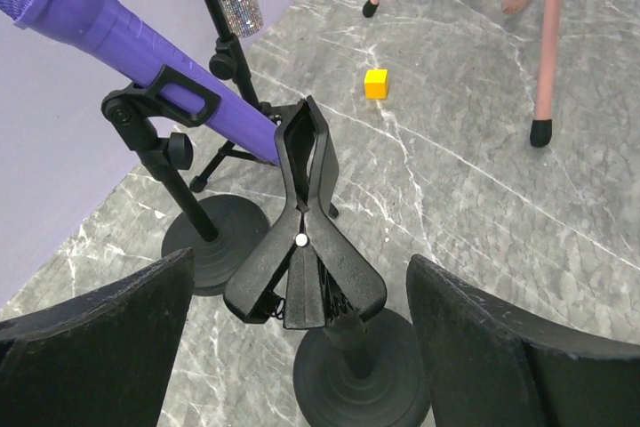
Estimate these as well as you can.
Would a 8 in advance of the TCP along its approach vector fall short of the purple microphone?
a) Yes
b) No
b) No
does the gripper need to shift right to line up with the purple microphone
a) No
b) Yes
a) No
